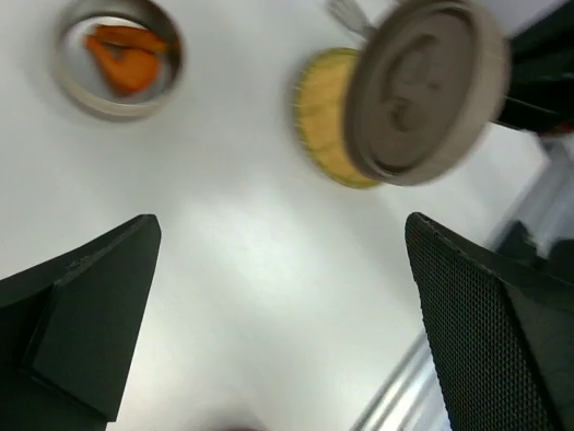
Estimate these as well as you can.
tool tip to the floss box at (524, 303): Not found
food position in the image: (126, 59)
